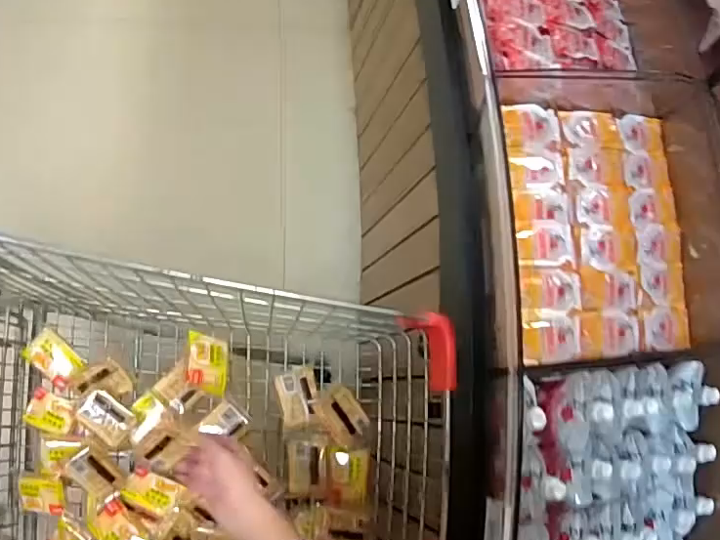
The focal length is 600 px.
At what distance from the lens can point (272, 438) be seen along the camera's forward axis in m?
0.826

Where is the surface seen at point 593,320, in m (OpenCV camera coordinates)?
(0.263, 0.060, 0.634)

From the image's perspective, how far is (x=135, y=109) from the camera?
1.339 meters

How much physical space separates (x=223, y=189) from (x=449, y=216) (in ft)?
2.320

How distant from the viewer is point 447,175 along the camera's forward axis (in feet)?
2.647

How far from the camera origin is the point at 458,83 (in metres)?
0.793

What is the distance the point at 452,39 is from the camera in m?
0.782

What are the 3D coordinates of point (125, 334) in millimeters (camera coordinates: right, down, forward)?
(-336, 98, 826)

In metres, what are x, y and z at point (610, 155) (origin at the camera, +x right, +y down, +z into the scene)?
(0.311, -0.128, 0.681)

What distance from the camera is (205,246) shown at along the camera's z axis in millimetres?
1298

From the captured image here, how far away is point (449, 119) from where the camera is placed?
81.0cm

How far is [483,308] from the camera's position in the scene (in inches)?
28.87

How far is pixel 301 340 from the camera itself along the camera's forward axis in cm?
85.4
